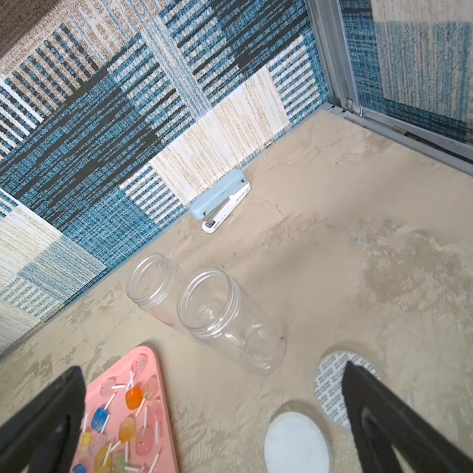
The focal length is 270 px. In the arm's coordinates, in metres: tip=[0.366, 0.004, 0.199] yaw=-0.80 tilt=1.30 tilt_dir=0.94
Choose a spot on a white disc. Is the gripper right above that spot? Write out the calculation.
White disc: at (297, 452)
Where the gripper would land: (343, 460)
Offset right in the picture: about -0.032 m
Offset up in the picture: about 0.006 m
Picture right, in the arm's axes = (cos(yaw), sin(yaw)) = (cos(-0.80), sin(-0.80)) = (0.697, -0.717)
Picture up, in the arm's axes = (-sin(yaw), cos(yaw)) = (0.717, 0.697)
Move = offset right * picture right + offset up * picture up = -0.032 * (0.697, -0.717) + 0.006 * (0.717, 0.697) = (-0.018, 0.027) m
Target = tip + move = (0.366, 0.004) + (-0.018, 0.027) = (0.348, 0.031) m
Distance to move = sqrt((-0.018)^2 + 0.027^2) = 0.032 m
Lined up (within 0.02 m)? 0.032 >= 0.02, so no
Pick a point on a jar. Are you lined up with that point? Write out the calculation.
Jar: at (221, 316)
Where the gripper would land: (343, 460)
Offset right in the picture: about -0.038 m
Offset up in the picture: about 0.069 m
Picture right, in the arm's axes = (cos(yaw), sin(yaw)) = (cos(-0.80), sin(-0.80)) = (0.697, -0.717)
Picture up, in the arm's axes = (-sin(yaw), cos(yaw)) = (0.717, 0.697)
Move = offset right * picture right + offset up * picture up = -0.038 * (0.697, -0.717) + 0.069 * (0.717, 0.697) = (0.023, 0.075) m
Target = tip + move = (0.366, 0.004) + (0.023, 0.075) = (0.389, 0.079) m
Distance to move = sqrt(0.023^2 + 0.075^2) = 0.078 m
Lined up (within 0.02 m)? 0.078 >= 0.02, so no
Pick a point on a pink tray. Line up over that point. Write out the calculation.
Pink tray: at (142, 353)
Where the gripper would land: (343, 460)
Offset right in the picture: about -0.230 m
Offset up in the picture: about 0.122 m
Picture right, in the arm's axes = (cos(yaw), sin(yaw)) = (cos(-0.80), sin(-0.80)) = (0.697, -0.717)
Picture up, in the arm's axes = (-sin(yaw), cos(yaw)) = (0.717, 0.697)
Move = offset right * picture right + offset up * picture up = -0.230 * (0.697, -0.717) + 0.122 * (0.717, 0.697) = (-0.073, 0.250) m
Target = tip + move = (0.366, 0.004) + (-0.073, 0.250) = (0.293, 0.254) m
Distance to move = sqrt((-0.073)^2 + 0.250^2) = 0.260 m
Lined up before the move (within 0.02 m)? 0.260 >= 0.02, so no
